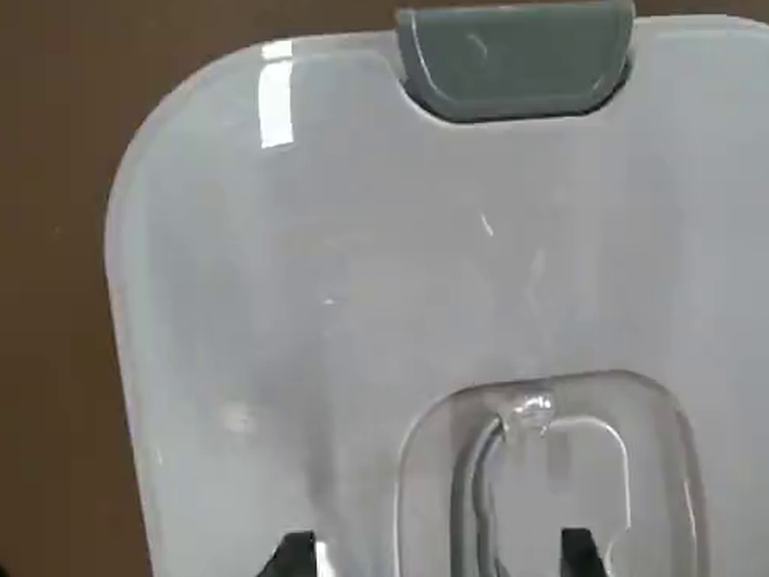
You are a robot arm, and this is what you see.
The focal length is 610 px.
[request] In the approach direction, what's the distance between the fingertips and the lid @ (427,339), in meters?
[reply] Estimated 0.026 meters.
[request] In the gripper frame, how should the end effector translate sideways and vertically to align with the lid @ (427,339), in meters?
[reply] The gripper should go 0.006 meters to the left and 0.050 meters up.
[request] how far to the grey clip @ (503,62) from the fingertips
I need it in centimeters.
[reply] 13.0 centimeters away.
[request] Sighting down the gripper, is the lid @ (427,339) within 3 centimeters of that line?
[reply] no
